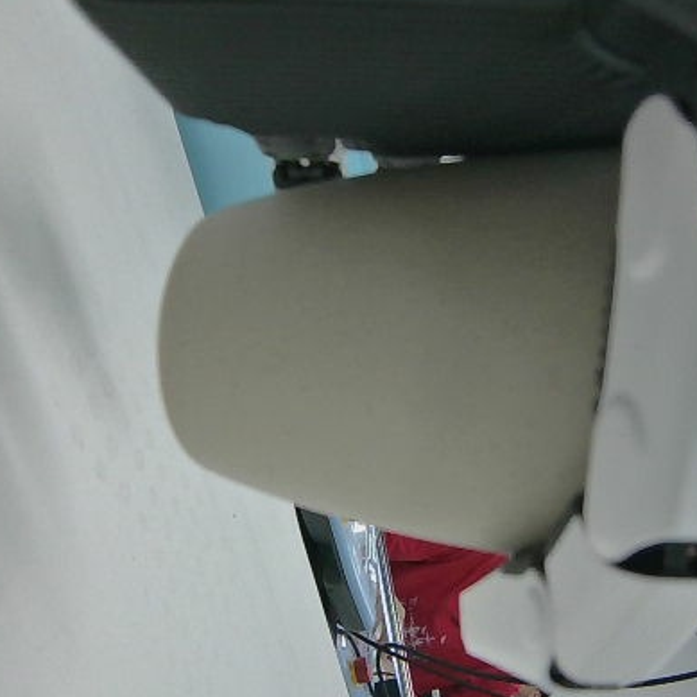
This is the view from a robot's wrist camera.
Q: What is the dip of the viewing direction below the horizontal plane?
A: 5°
